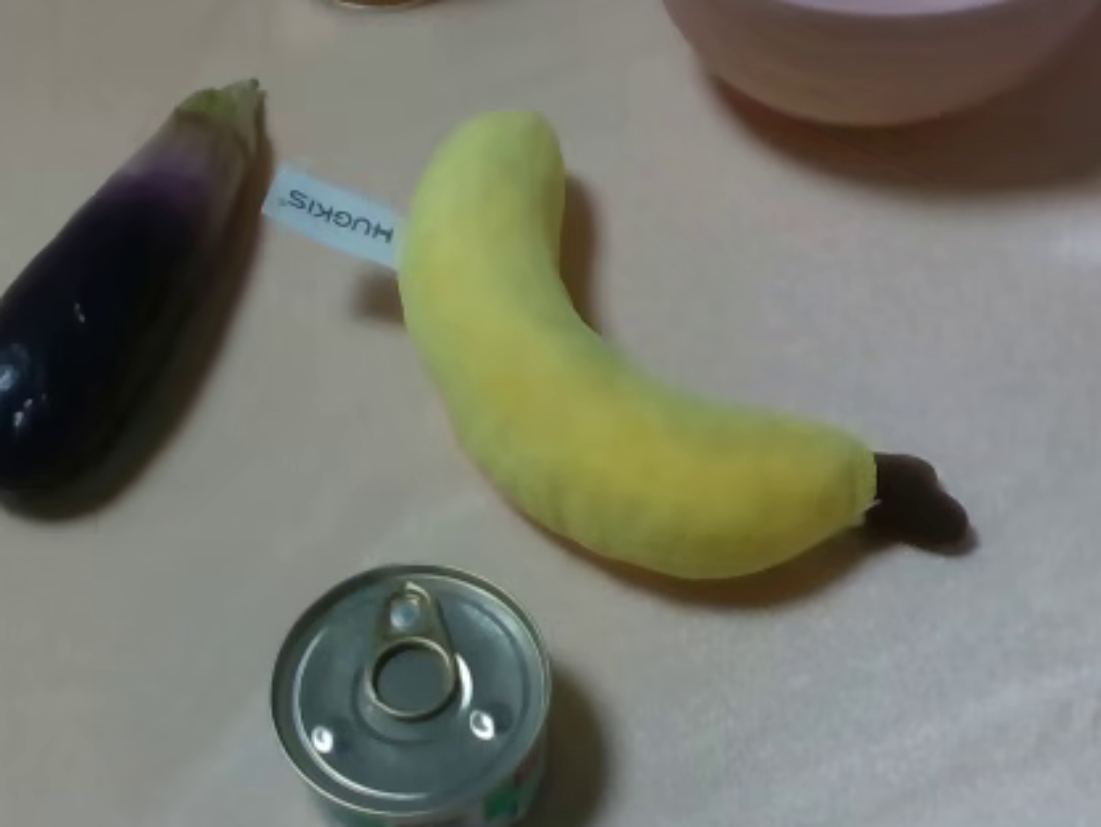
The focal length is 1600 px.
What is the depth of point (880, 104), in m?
0.43
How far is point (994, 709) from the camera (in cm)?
37.6
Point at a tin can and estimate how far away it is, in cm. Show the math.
Location: (413, 680)
Opposite edges: (273, 714), (545, 714)
Size in the image = 545 - 273 = 272 px
Real size ≈ 6.0 cm
Depth = focal length × real size / size in the image = 1600 × 6.0 / 272 = 35.3 cm
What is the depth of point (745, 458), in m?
0.38
